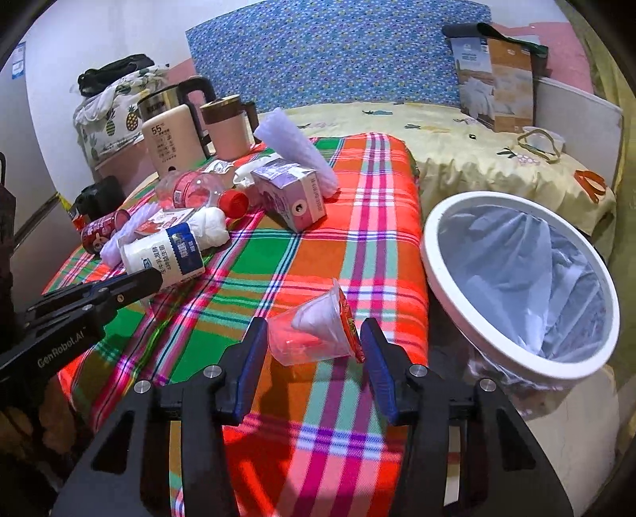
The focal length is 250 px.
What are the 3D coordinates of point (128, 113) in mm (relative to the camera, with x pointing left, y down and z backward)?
(874, -727, -759)

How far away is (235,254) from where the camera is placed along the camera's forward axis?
0.220 meters

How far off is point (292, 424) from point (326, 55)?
1.589 meters

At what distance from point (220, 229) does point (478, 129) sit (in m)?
1.124

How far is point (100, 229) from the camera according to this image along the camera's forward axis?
0.254 m

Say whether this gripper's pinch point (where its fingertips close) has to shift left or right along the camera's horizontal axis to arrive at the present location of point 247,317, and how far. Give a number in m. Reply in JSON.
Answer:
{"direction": "left", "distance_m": 0.045}

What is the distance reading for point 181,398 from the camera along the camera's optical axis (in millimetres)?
64

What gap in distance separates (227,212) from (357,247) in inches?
5.24

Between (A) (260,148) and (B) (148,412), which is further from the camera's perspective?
(A) (260,148)

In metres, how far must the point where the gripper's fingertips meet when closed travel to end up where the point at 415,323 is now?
0.067

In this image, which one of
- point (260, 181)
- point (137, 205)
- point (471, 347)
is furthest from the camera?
point (137, 205)

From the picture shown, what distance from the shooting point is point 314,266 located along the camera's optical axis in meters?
0.193

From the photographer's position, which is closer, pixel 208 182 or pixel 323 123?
pixel 208 182

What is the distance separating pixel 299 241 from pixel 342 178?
131 mm

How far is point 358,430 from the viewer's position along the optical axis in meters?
0.101

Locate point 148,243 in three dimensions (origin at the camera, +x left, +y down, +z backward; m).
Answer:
(0.122, -0.016, -0.157)

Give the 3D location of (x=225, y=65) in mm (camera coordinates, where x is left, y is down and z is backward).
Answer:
(543, -1268, -1111)

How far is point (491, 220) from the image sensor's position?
9.49 inches

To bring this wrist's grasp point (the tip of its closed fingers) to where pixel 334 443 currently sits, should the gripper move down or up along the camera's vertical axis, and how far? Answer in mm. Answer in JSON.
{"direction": "down", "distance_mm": 52}

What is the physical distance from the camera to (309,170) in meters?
0.202

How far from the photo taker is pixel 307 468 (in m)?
0.089

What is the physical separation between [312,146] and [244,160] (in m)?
0.254

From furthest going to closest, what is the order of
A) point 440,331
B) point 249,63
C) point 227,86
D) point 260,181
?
point 227,86, point 249,63, point 260,181, point 440,331

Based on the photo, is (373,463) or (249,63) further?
(249,63)

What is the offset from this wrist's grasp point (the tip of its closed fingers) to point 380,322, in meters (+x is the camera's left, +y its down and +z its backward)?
(-0.043, 0.000, -0.017)

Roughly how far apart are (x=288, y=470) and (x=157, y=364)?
11.6 centimetres

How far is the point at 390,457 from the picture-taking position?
87 millimetres
